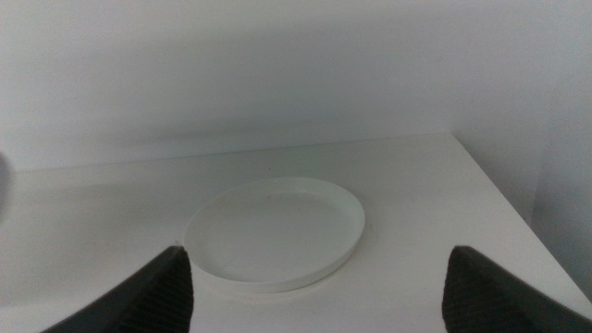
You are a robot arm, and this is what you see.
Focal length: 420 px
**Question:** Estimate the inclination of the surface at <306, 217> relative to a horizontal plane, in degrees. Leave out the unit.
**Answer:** 1

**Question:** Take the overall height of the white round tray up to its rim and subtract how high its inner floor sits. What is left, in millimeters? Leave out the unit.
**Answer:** 16

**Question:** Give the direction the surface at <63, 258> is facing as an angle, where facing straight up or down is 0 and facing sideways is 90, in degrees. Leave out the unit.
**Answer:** 0

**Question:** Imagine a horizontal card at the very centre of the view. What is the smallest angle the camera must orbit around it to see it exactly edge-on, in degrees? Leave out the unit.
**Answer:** 26

